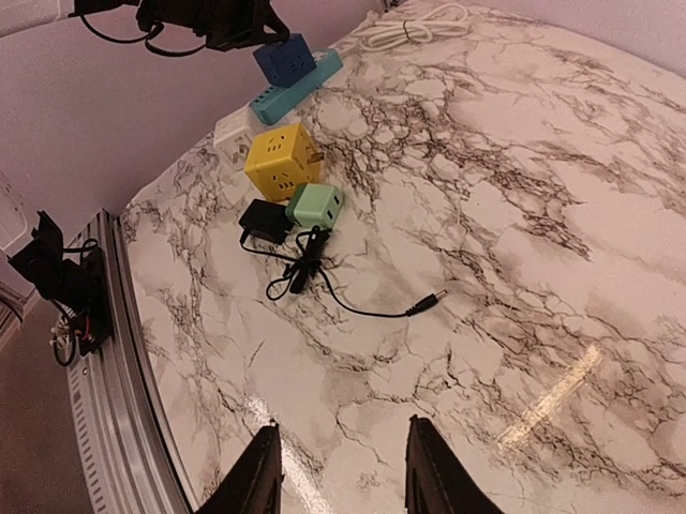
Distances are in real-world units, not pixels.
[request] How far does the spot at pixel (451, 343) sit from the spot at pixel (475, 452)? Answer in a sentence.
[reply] Measured in 3D, the distance from the spot at pixel (475, 452) to the spot at pixel (451, 343) is 0.083 metres.
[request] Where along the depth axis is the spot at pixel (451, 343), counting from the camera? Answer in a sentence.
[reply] In this image, the depth of the spot at pixel (451, 343) is roughly 0.259 metres.
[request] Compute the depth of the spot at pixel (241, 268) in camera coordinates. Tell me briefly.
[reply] The depth of the spot at pixel (241, 268) is 0.381 metres.
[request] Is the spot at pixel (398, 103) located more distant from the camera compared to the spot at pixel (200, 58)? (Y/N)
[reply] N.
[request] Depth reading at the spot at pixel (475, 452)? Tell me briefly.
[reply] The spot at pixel (475, 452) sits 0.211 metres from the camera.
